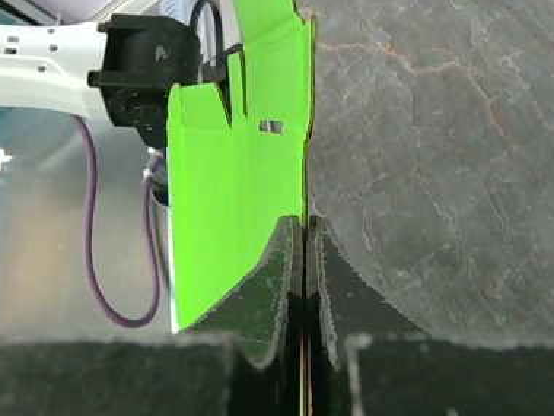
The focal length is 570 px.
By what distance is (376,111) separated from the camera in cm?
45.2

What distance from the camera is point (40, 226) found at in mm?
683

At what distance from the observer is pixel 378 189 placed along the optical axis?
1.410 feet

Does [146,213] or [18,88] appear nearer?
[18,88]

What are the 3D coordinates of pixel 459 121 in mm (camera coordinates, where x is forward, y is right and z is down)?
(406, 134, -63)

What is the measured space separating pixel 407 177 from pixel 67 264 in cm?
39.0

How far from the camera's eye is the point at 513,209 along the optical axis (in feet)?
1.192

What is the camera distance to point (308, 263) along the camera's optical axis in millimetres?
112

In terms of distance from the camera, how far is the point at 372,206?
428 mm

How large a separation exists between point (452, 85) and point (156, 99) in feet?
0.728

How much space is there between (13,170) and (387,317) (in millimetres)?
774

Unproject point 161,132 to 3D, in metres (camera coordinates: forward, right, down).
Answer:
(0.442, -0.089, -0.059)

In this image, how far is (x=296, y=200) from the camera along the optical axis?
0.496 feet

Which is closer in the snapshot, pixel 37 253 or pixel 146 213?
pixel 146 213

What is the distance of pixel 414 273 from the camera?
15.42 inches

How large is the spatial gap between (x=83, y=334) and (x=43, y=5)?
17.99 inches

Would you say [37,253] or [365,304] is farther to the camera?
[37,253]
